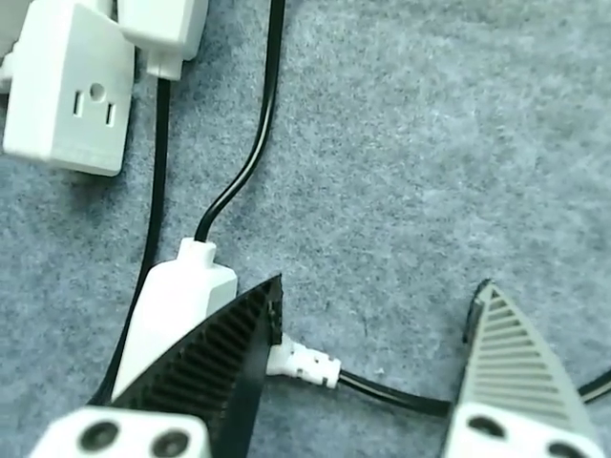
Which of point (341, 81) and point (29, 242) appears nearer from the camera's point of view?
point (341, 81)

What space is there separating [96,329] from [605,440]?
0.16m

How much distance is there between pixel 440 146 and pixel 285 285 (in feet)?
0.20

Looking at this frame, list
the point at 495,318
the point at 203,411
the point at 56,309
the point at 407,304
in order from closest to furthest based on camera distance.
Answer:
the point at 203,411, the point at 495,318, the point at 407,304, the point at 56,309

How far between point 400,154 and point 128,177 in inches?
3.57

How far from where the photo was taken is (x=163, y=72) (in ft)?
0.42

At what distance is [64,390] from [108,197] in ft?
0.23

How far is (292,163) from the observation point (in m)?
0.13

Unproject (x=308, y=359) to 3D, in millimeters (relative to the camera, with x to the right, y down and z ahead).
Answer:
(1, 35, 118)

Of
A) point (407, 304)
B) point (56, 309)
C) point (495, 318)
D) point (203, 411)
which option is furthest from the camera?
point (56, 309)

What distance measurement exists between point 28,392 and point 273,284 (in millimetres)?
110

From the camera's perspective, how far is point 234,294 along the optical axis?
135 mm

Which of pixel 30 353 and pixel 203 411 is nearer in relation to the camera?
pixel 203 411

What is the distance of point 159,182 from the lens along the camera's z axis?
0.14m

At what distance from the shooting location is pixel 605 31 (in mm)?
113

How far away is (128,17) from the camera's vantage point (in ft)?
0.38

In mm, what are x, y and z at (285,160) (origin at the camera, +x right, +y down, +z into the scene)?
(-6, -21, 134)

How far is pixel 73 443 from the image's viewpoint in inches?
2.72

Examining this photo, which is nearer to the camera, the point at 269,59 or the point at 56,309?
the point at 269,59

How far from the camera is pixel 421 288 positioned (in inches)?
4.93

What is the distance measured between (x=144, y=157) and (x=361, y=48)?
0.258ft

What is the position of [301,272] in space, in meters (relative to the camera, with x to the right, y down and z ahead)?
(-0.001, 0.013, 0.134)

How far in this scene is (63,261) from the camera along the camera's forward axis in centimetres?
15.4
